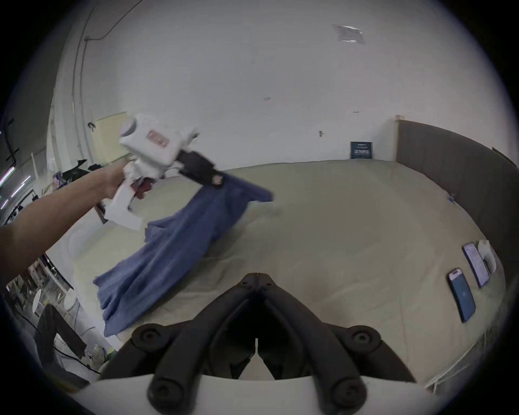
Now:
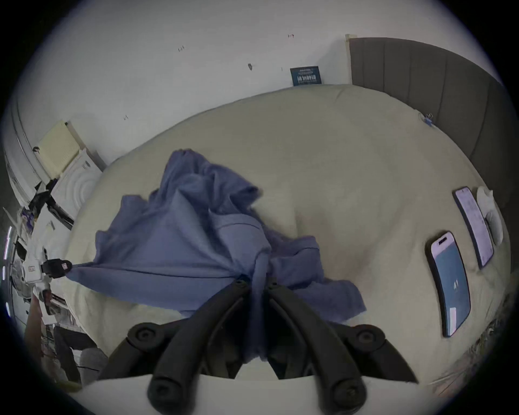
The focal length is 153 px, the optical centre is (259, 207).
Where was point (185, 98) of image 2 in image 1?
[259, 146]
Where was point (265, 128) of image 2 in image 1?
[350, 198]
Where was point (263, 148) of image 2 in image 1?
[357, 216]
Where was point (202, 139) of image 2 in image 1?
[295, 193]
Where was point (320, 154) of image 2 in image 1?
[393, 226]
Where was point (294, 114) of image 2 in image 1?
[366, 190]
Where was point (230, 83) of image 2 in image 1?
[301, 144]
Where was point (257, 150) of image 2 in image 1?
[353, 216]
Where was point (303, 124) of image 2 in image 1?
[376, 201]
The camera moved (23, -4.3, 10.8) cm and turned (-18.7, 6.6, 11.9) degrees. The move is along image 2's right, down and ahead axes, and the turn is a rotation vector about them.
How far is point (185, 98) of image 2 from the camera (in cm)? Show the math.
Same point in image 1: (259, 146)
Lens distortion: too large to triangulate
Depth ≈ 73.1 cm
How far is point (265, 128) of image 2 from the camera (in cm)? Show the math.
Same point in image 1: (350, 198)
Lens distortion: too large to triangulate
Depth ≈ 37.8 cm
